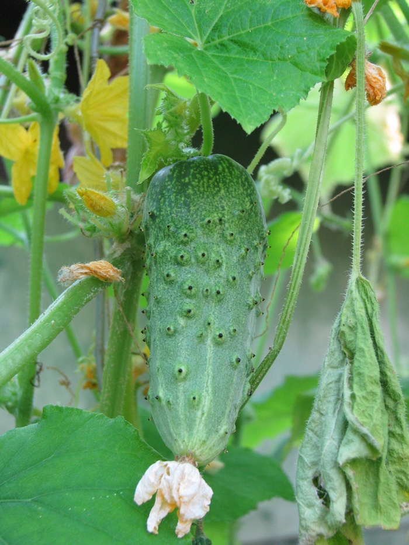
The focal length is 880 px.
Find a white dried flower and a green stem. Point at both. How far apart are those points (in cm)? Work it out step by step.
White dried flower: at (174, 494), depth ~ 25.7 cm
Green stem: at (304, 231), depth ~ 29.1 cm
Offset across the image ~ 8.9 cm
Depth offset = 29.1 - 25.7 = 3.4 cm
Straight-line distance = sqrt(offset across the image**2 + depth offset**2) = sqrt(8.9**2 + 3.4**2) = 9.5 cm
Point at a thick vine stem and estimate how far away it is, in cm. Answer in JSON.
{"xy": [39, 219], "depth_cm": 34.1}
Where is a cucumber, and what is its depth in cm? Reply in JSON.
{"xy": [202, 299], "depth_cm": 28.2}
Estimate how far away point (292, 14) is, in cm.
29.1
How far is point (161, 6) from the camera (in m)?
0.296
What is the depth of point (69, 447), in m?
0.279
